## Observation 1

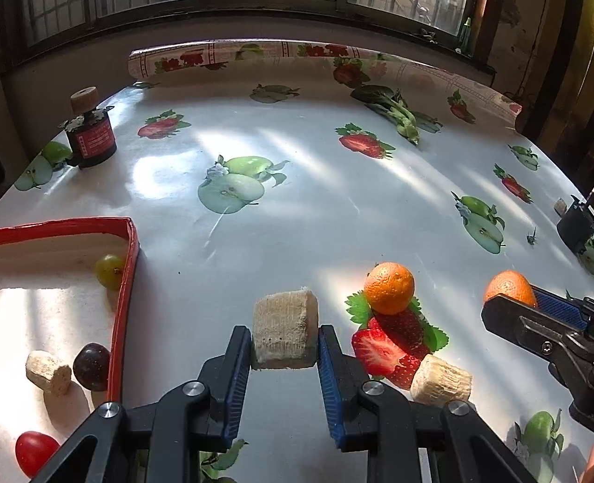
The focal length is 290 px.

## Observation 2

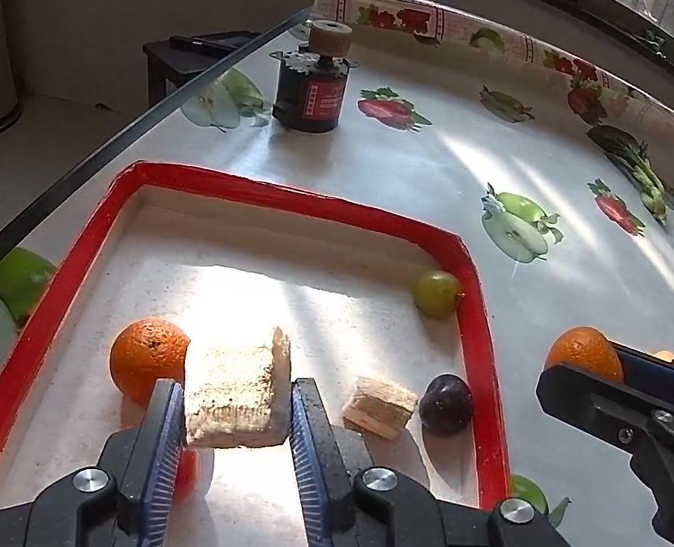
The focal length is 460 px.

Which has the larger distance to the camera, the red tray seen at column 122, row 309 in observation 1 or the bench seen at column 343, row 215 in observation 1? The bench.
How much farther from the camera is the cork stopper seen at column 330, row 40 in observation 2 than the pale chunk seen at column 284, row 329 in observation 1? 22.1cm.
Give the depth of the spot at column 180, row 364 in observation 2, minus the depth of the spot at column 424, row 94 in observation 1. -34.0cm.
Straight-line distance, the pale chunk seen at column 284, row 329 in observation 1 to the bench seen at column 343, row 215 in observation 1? 15.9cm.
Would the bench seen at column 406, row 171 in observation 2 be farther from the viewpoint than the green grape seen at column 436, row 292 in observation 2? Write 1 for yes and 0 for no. 1
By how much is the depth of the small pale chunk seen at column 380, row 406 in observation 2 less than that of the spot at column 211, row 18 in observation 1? 73.8cm.
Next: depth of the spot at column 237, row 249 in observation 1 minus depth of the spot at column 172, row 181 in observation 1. -4.7cm.
